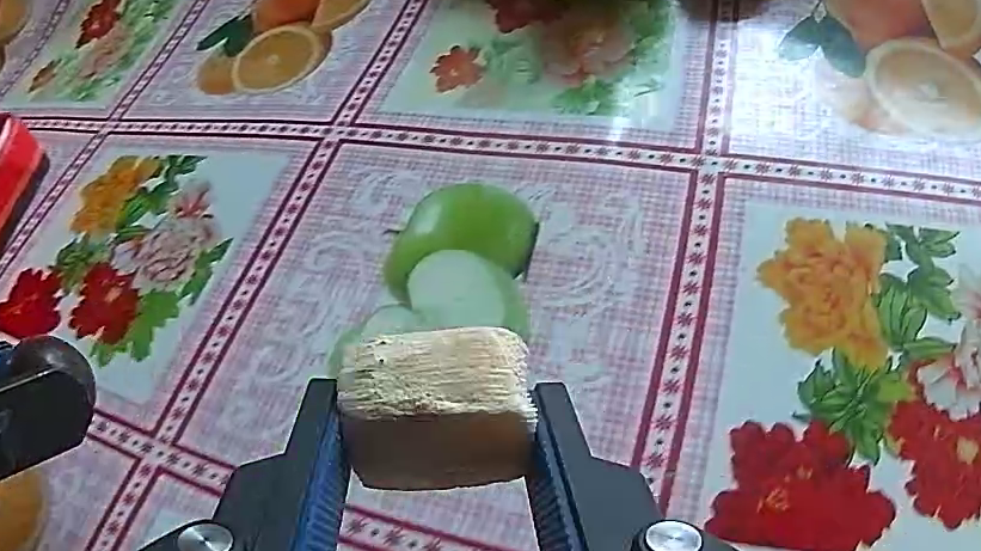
With x increasing rightward in the image, would sorting the list [the pale beige chunk, the large orange @ column 282, row 55] by ascending x leave it unchanged?
no
Should the photographer's focus distance for the green fruit @ column 474, row 216 be set farther or nearer compared with that for the pale beige chunk?
farther
If I put my fingers on the right side of the green fruit @ column 474, row 216, from the camera's view, are they between the green fruit @ column 474, row 216 and the large orange @ column 282, row 55?
no
If two balls were rolled at equal speed straight from the camera, one to the pale beige chunk and one to the green fruit @ column 474, row 216, which object would be hit first, the green fruit @ column 474, row 216 or the pale beige chunk?
the pale beige chunk
